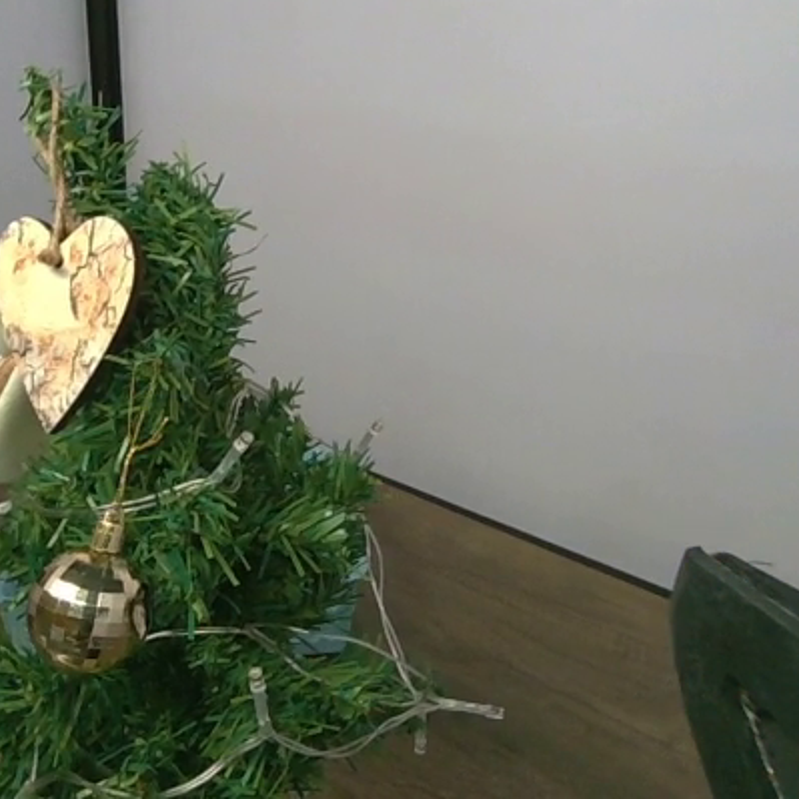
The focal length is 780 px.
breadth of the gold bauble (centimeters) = 3.4
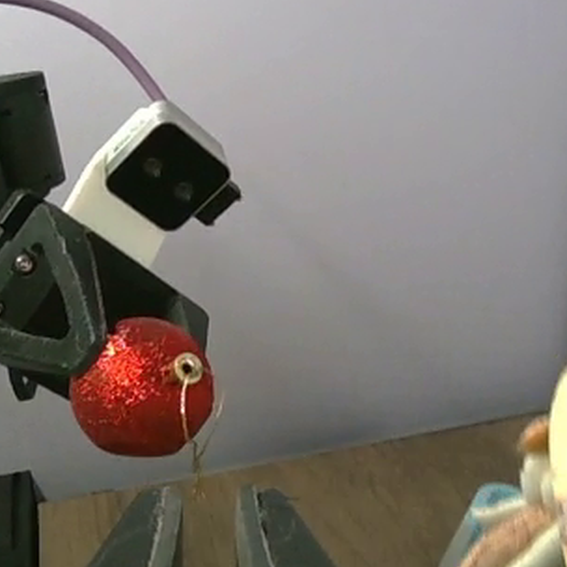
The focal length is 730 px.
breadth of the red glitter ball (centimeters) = 3.9
